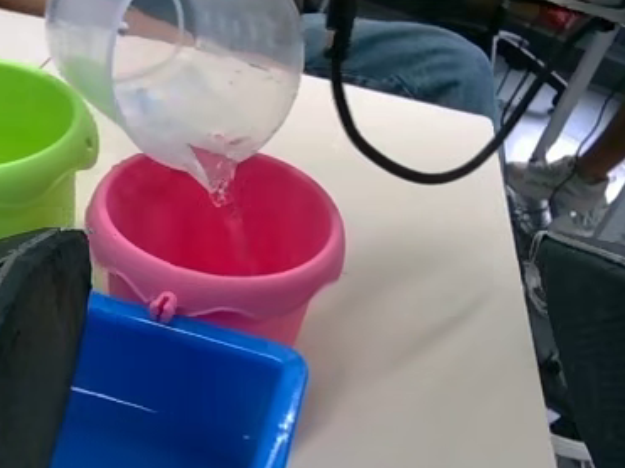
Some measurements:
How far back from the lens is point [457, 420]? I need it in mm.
About 358 millimeters

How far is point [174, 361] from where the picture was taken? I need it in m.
About 0.262 meters

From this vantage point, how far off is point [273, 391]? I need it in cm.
About 25.9 centimeters

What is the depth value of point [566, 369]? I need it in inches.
About 3.6 inches

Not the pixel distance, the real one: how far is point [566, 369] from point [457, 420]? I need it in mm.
About 283 millimeters

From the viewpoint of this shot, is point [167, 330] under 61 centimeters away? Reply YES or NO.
YES

